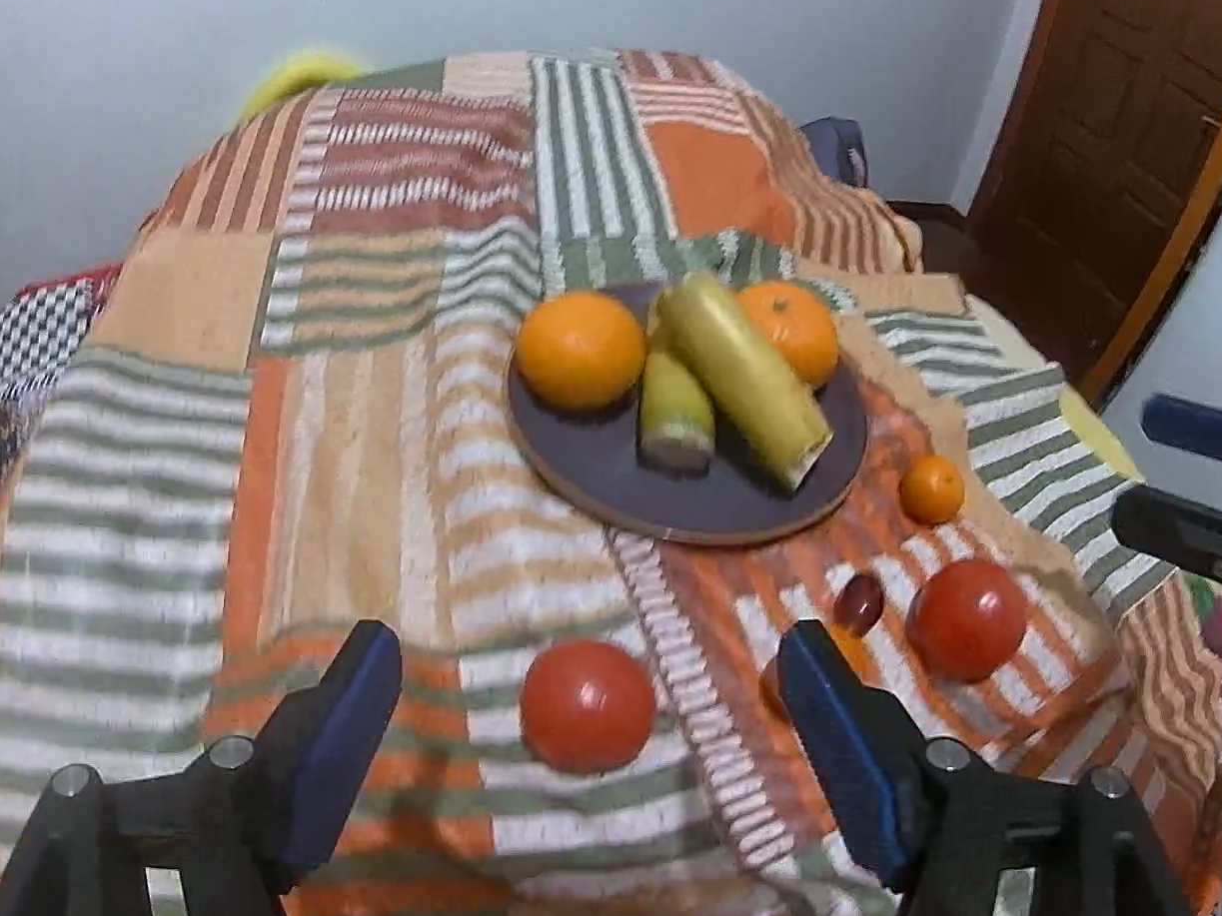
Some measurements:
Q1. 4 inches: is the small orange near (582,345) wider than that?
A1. no

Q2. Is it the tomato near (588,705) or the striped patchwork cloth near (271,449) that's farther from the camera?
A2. The more distant is the striped patchwork cloth.

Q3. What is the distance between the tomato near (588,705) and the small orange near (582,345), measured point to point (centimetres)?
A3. They're about 17.0 centimetres apart.

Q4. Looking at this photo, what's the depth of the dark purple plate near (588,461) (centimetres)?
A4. 28.7 centimetres, roughly.

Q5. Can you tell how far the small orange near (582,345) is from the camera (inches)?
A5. Approximately 11.3 inches.

